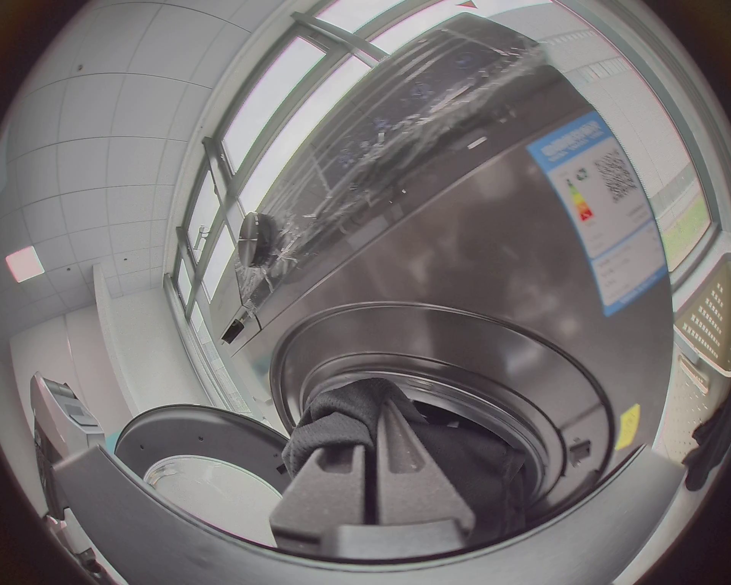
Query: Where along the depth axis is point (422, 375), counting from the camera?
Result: 154 millimeters.
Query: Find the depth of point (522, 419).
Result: 117 millimeters.
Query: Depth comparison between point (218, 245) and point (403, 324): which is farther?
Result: Point (218, 245).
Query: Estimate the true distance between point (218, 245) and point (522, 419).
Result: 2377 millimeters.
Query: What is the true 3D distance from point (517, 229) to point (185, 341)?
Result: 3783 millimeters.
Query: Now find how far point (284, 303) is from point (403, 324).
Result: 126 millimeters.
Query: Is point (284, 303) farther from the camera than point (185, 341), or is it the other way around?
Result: Point (185, 341).
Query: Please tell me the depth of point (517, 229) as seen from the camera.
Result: 93 millimeters.
